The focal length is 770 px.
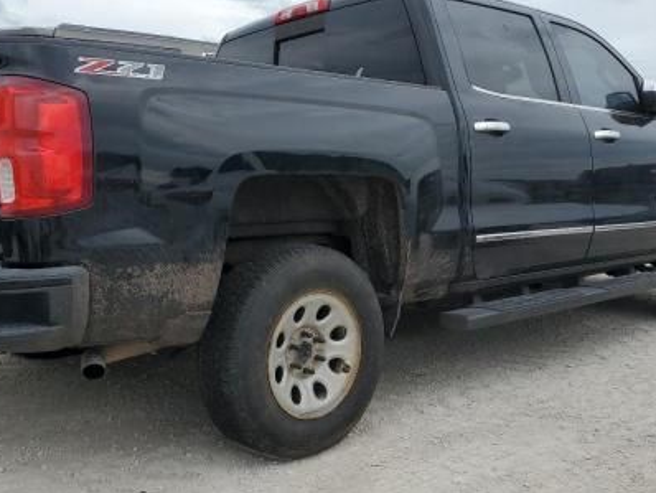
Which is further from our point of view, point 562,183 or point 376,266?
point 562,183

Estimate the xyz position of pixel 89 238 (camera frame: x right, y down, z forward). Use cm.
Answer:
(-74, -3, 236)

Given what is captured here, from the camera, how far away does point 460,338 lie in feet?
16.0

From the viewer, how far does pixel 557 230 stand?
408 cm

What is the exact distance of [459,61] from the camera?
12.0 feet

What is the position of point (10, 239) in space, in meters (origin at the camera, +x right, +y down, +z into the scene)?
(-0.97, -0.02, 2.33)

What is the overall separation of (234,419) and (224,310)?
389 millimetres

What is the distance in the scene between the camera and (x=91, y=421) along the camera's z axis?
3315mm

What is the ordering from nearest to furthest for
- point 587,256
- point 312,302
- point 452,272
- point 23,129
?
point 23,129 < point 312,302 < point 452,272 < point 587,256

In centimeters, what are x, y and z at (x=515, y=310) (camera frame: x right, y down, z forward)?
(89, 31, 374)

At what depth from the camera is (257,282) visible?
2.79 meters

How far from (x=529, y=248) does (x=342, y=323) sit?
134 cm

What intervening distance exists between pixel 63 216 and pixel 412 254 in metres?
1.55

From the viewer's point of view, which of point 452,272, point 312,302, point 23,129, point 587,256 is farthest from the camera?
point 587,256

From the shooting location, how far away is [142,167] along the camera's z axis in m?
2.44

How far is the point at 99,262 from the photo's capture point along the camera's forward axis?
239 centimetres

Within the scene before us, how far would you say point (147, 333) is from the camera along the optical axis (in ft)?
8.44

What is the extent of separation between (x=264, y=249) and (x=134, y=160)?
28.0 inches

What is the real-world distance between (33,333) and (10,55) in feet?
2.77

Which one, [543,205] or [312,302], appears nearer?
[312,302]

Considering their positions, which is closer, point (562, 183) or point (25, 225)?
point (25, 225)

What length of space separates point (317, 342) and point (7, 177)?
1295 millimetres

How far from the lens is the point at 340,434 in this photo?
10.0 feet
